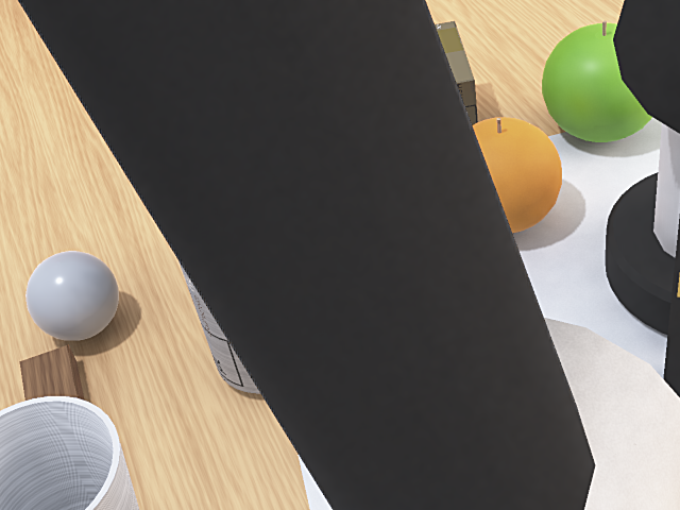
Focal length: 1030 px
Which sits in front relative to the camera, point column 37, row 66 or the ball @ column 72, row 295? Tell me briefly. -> The closer one is the ball @ column 72, row 295.
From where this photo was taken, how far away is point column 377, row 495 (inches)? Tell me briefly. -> Somewhere near 11.1 in.
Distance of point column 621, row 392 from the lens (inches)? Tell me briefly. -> I'd say 13.2 in.
